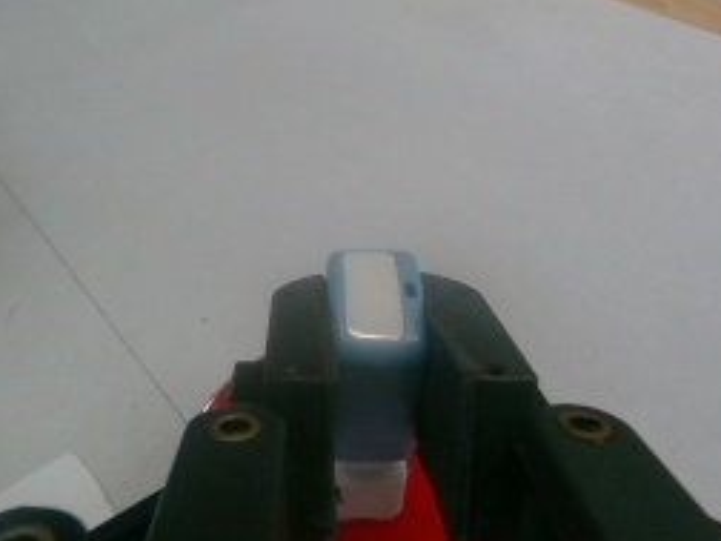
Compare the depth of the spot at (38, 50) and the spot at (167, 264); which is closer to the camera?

the spot at (167, 264)

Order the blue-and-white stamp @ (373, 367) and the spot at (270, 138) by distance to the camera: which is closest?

That's the blue-and-white stamp @ (373, 367).

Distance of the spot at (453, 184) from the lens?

8.8 inches, roughly.

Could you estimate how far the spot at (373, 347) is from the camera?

3.4 inches, roughly.

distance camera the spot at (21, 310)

That's 7.0 inches.

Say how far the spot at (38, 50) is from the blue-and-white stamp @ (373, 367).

They're about 11.0 inches apart.

